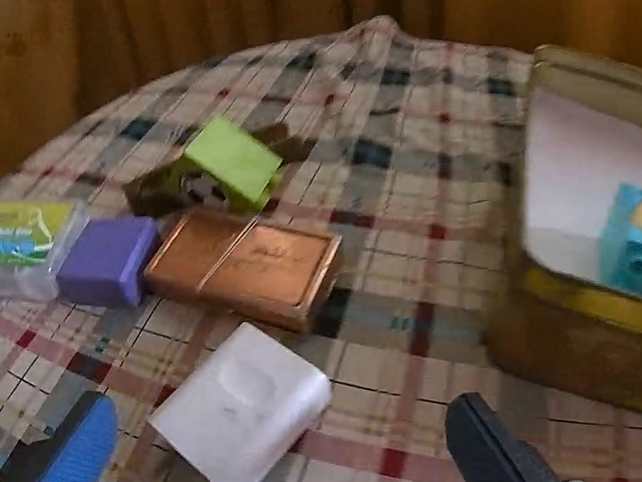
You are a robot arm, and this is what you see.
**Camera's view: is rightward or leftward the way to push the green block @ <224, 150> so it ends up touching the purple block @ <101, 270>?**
Leftward

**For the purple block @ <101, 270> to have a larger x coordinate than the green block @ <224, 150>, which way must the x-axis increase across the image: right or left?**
Left

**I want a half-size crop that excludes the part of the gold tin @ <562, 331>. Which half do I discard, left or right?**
Right

